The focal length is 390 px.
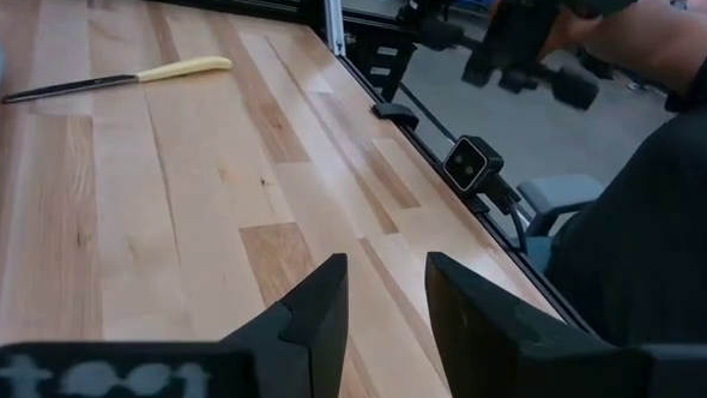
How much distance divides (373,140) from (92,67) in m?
0.293

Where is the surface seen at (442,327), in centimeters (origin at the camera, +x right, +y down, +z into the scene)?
(2.1, 3.0, 9.0)

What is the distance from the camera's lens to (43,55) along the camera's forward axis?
1.218 feet

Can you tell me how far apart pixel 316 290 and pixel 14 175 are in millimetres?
287

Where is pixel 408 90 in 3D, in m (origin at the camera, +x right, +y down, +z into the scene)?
(0.411, -0.817, 2.929)

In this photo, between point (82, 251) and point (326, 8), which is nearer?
point (82, 251)

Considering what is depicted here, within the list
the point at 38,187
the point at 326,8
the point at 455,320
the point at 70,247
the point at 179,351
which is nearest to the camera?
the point at 179,351

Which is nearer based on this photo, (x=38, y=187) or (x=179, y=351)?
(x=179, y=351)

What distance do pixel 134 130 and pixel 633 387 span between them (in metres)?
0.373

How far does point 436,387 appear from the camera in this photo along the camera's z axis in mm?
241

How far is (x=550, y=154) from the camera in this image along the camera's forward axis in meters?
2.849

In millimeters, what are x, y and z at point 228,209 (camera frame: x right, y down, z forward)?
(-96, 8, 299)

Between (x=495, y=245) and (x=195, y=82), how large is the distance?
0.355 metres

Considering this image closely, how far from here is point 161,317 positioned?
0.220 metres

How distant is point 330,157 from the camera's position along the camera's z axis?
1.292ft

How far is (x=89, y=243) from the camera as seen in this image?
24.0cm

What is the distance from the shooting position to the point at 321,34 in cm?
65.8

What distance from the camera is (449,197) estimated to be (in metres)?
0.407

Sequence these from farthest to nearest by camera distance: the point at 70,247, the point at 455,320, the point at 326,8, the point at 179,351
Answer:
1. the point at 326,8
2. the point at 70,247
3. the point at 455,320
4. the point at 179,351

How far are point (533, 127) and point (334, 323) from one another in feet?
11.363

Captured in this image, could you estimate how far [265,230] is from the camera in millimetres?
293

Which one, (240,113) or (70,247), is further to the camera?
(240,113)

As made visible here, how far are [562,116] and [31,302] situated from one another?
13.261 ft
